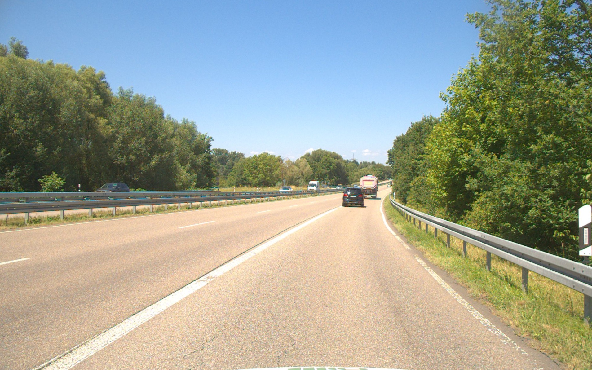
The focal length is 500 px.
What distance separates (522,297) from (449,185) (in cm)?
1317

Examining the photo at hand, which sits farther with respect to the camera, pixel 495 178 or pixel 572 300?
pixel 495 178

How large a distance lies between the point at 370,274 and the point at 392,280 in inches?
26.0

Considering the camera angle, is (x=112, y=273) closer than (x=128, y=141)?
Yes

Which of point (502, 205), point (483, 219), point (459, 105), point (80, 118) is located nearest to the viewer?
point (502, 205)

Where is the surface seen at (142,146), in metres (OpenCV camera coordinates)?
(-18.57, -4.41, 60.77)

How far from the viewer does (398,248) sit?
42.5 ft

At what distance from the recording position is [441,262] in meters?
10.4

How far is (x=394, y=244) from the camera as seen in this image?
14.0 m

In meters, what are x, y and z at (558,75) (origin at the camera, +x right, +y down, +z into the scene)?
(6.77, -2.69, 12.85)

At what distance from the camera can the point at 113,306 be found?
5962 millimetres

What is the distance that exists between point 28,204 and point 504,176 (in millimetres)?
14807

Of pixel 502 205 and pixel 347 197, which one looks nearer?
pixel 502 205

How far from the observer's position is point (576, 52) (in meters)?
13.5

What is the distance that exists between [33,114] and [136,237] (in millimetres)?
36692

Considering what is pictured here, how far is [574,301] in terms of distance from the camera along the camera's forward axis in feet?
20.3

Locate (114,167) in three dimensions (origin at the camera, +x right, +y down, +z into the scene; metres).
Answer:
(-23.01, -2.12, 63.54)

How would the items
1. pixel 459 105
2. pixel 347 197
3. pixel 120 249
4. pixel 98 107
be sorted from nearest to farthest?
pixel 120 249 → pixel 459 105 → pixel 347 197 → pixel 98 107

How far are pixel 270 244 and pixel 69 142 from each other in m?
42.4

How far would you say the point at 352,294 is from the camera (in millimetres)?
7136

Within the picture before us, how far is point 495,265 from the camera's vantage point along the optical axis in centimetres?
1011

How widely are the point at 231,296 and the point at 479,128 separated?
542 inches

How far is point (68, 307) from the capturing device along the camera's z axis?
5904 millimetres
